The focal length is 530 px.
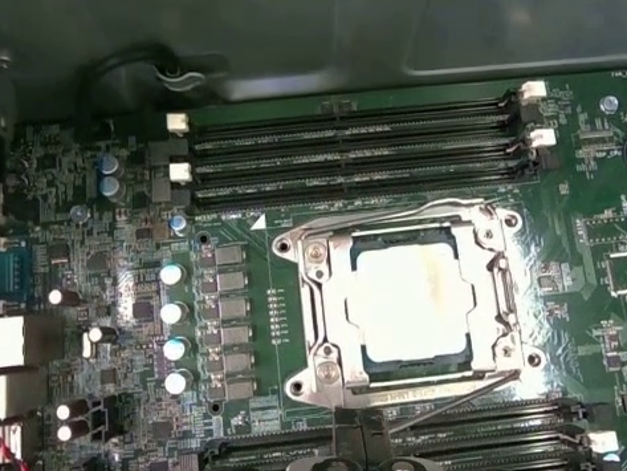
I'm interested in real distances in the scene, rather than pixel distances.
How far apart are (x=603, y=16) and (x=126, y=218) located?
0.653 feet

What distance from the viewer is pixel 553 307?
20.9 centimetres

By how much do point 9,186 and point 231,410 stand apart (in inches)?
4.72

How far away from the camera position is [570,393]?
8.02 inches

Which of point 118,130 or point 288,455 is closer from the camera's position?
point 288,455

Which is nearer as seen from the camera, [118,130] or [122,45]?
[122,45]

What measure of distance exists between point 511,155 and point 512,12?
5.9cm

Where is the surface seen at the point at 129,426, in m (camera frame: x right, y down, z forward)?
(-0.071, 0.073, 0.204)

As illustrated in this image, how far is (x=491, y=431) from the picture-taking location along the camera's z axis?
0.20 meters

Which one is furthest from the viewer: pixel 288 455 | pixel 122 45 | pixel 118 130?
pixel 118 130

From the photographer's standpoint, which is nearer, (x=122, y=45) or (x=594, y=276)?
(x=122, y=45)

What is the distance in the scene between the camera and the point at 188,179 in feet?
0.66

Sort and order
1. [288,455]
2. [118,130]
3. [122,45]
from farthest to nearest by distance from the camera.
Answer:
[118,130] → [288,455] → [122,45]

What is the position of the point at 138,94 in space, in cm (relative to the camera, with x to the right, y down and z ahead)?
(-7.0, -5.6, 21.1)

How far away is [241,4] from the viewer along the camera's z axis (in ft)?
0.53

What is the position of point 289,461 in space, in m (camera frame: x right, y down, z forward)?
(-0.009, 0.084, 0.197)

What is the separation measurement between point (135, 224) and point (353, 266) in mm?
90

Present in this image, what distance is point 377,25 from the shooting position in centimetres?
18.0

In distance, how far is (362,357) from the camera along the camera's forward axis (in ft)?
0.66

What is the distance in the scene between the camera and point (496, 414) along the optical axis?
0.658 feet

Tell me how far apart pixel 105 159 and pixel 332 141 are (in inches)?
3.63

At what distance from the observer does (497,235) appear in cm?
20.8

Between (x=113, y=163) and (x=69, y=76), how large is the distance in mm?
37
